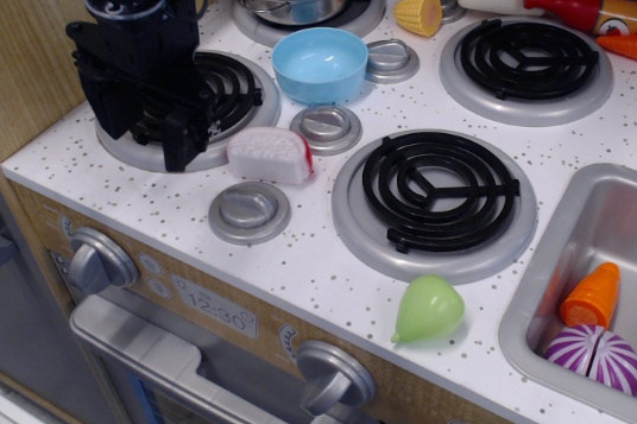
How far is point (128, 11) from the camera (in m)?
0.35
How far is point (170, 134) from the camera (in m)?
0.40
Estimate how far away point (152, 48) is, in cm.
37.8
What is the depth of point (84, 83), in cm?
41.6
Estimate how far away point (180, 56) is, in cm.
40.0
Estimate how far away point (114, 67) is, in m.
0.39
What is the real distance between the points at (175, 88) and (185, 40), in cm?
3.3
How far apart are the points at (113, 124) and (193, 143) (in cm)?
5.5
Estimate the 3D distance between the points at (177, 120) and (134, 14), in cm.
6.3
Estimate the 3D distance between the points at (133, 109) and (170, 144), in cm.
6.2
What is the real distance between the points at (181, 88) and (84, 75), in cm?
6.7
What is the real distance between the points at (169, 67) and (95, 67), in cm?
4.9
